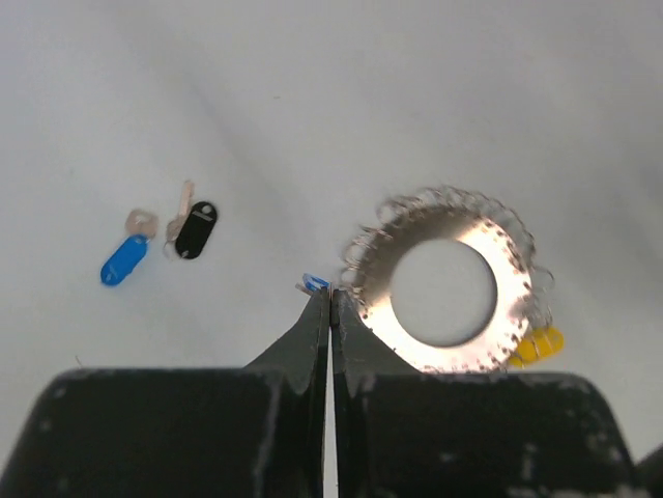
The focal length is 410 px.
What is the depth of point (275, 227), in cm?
32.4
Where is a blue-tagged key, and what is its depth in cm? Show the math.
Position in the image: (132, 251)
Edge pixels: (103, 284), (145, 236)
Size in pixels = √((145 - 103)² + (284 - 236)²) = 64 px
Real size ≈ 4.9 cm
Depth = focal length × real size / size in pixels = 410 × 4.9 / 64 = 31.4 cm
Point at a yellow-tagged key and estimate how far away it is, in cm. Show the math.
Position in the image: (544, 342)
Edge pixels: (529, 334), (540, 360)
Size in pixels = √((540 - 529)² + (360 - 334)²) = 28 px
Real size ≈ 2.2 cm
Depth = focal length × real size / size in pixels = 410 × 2.2 / 28 = 32.2 cm
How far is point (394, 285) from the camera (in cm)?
32.4
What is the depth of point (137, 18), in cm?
32.8
